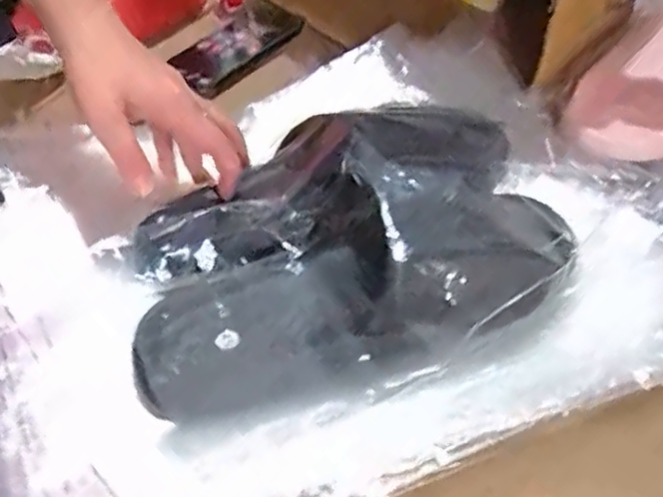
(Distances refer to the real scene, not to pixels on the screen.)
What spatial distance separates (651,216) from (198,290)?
29.1 centimetres

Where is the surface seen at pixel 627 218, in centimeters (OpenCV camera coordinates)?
(18.9, -1.9, 43.9)

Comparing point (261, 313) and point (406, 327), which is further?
point (261, 313)

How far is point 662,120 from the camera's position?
448 millimetres

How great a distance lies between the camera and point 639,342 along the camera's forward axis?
378mm

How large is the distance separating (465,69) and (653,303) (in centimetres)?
29.7

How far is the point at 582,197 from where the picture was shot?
0.454 meters

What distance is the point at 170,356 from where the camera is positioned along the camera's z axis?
37.4 centimetres

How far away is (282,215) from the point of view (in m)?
0.416

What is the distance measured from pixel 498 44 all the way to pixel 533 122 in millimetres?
79

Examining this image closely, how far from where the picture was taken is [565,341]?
38.4 centimetres

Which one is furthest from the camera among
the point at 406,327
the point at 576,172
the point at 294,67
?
the point at 294,67

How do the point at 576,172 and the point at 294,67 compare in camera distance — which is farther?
the point at 294,67

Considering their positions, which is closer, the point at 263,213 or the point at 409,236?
the point at 409,236

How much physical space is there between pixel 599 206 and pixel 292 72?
0.383 metres

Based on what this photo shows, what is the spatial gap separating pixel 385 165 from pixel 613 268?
15.6 cm

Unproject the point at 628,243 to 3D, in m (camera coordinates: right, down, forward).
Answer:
(0.185, -0.003, 0.429)

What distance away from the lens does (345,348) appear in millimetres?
351

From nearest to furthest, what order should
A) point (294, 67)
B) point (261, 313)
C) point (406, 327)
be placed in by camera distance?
point (406, 327) < point (261, 313) < point (294, 67)

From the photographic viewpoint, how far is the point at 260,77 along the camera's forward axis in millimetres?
738

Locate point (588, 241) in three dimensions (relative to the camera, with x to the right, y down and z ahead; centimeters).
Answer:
(16.3, -0.5, 43.5)

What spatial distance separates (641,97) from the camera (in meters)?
0.456

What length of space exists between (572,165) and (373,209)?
0.526ft
